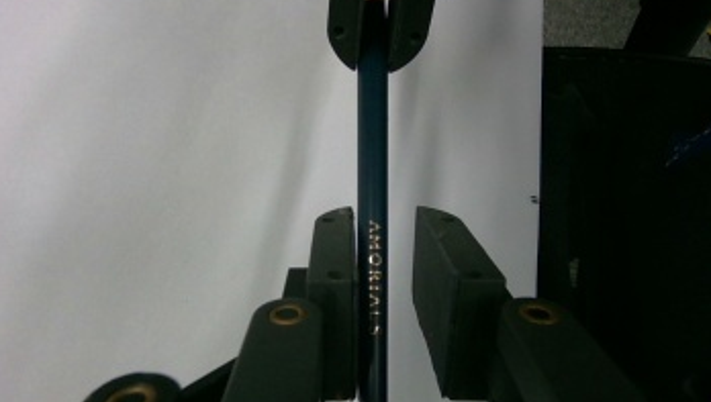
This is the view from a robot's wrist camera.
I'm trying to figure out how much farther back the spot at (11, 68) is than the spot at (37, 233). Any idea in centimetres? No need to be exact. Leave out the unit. 3
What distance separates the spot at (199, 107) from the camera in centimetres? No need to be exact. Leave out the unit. 18
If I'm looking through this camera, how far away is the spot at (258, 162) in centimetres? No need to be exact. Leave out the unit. 17
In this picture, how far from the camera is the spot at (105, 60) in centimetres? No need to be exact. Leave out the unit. 19
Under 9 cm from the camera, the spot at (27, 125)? no
